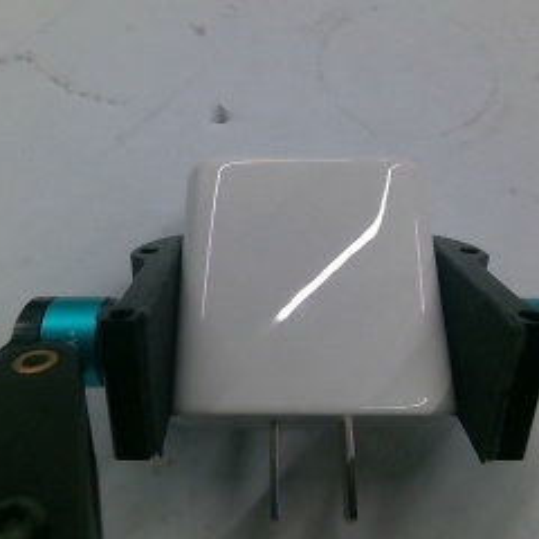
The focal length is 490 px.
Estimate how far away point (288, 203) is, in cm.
8.9
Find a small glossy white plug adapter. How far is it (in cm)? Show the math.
Pixel: (311, 333)
Edge pixels: (183, 288), (439, 288)
Size in the image = 439 − 183 = 256 px
True size ≈ 4.4 cm
Depth = focal length × true size ÷ size in the image = 490 × 4.4 ÷ 256 = 8.4 cm
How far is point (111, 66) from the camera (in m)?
0.14
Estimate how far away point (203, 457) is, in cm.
9.8
